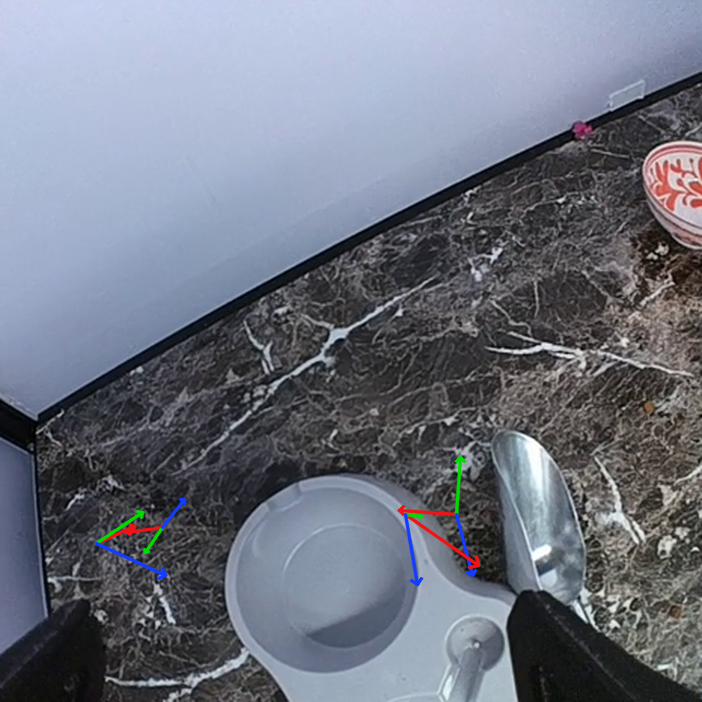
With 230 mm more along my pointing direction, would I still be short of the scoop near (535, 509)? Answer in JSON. {"result": false}
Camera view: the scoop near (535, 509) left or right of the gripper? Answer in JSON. {"result": "right"}
